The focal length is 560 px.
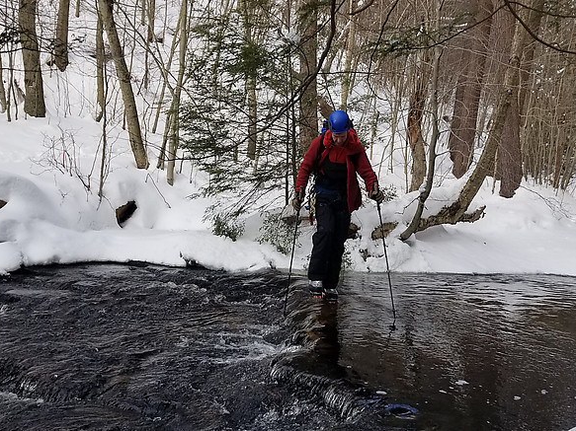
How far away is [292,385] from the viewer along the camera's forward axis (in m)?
4.17

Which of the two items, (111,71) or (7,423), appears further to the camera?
(111,71)

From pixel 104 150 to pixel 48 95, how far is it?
10624mm

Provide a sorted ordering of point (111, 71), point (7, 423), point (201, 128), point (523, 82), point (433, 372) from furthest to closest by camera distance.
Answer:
point (111, 71) → point (523, 82) → point (201, 128) → point (433, 372) → point (7, 423)

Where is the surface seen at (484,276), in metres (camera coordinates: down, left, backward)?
(0.99, -3.17, -8.80)

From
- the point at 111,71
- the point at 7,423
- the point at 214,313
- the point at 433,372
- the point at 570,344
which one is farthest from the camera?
the point at 111,71

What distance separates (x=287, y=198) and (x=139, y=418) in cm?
534

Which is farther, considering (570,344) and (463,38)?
(463,38)

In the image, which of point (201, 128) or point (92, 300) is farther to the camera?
point (201, 128)

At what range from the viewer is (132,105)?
12.7 metres

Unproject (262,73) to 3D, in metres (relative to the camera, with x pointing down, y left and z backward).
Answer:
(-2.11, 0.37, -8.32)

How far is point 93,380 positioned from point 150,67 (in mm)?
19340

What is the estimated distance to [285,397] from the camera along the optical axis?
13.0ft

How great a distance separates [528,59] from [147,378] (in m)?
12.0

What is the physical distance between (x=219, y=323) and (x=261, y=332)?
52cm

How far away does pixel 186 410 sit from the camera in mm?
3806

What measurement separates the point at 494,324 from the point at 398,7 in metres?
11.2

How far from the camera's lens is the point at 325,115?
34.6 feet

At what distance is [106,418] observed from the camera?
369 centimetres

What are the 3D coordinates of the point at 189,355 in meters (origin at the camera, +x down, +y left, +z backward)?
(1.19, 0.83, -4.80)

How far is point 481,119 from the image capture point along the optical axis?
58.0 ft

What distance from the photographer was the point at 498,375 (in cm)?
436

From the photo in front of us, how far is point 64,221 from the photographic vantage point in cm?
933
